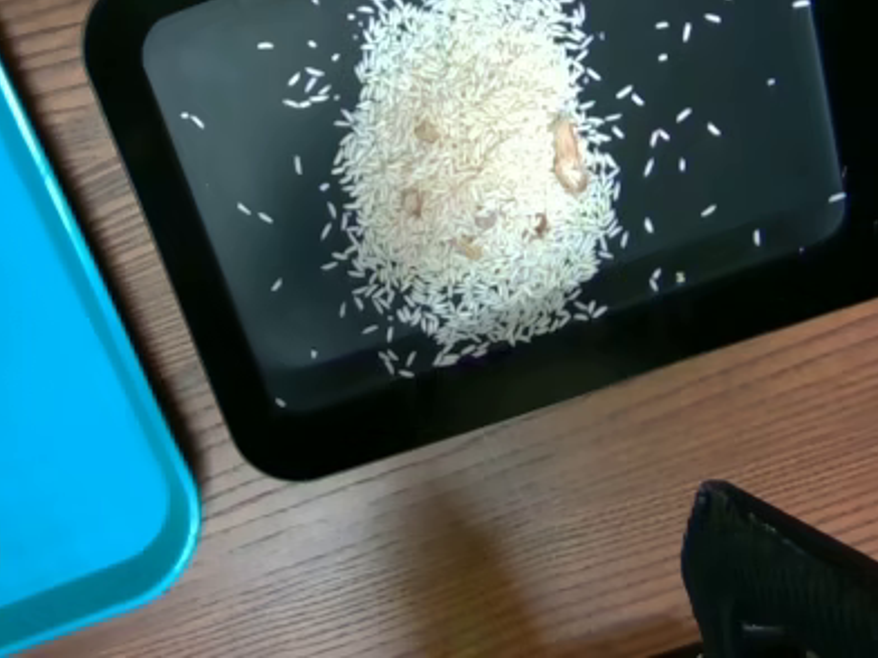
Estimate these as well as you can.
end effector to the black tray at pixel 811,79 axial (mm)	212
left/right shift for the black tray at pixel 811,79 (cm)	18.4 right
